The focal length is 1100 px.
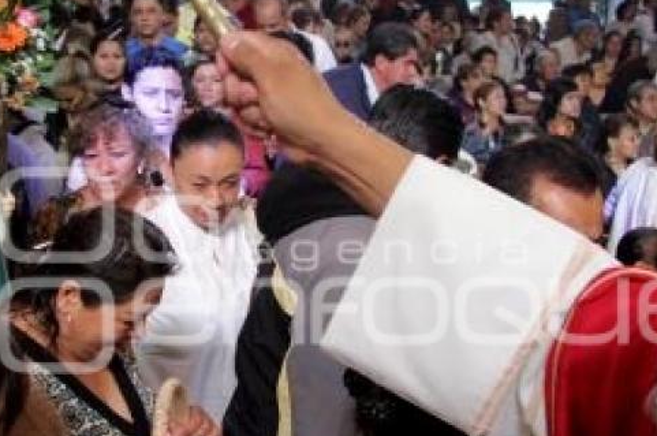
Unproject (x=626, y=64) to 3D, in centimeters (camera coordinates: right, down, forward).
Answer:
(216, -111, 816)

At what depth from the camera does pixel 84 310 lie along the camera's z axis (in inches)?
77.7

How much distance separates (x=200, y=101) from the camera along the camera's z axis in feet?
15.5

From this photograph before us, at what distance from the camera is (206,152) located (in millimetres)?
3117

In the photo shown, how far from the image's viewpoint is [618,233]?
4.50 meters

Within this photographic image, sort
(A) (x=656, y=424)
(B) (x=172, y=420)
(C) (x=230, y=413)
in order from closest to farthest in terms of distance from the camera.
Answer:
(A) (x=656, y=424) < (B) (x=172, y=420) < (C) (x=230, y=413)

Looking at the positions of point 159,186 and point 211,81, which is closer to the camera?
point 159,186

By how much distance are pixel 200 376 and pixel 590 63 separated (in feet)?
20.3

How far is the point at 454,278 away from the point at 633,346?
19 cm

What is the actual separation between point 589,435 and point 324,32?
7.46 m

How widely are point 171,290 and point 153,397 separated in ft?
2.96

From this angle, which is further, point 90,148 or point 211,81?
point 211,81

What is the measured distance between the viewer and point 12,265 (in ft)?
12.5

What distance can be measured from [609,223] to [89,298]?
10.3 ft

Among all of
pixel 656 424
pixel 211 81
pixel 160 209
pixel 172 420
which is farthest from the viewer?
pixel 211 81

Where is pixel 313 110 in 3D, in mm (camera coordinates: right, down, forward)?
(-16, -112, 1156)

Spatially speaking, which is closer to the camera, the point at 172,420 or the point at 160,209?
the point at 172,420

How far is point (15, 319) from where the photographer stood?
1.99 metres

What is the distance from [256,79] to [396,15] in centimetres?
932

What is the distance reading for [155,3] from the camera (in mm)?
5785

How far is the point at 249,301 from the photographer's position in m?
3.06

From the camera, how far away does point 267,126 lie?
124cm

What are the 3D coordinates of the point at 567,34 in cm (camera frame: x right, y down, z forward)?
(243, -186, 1142)
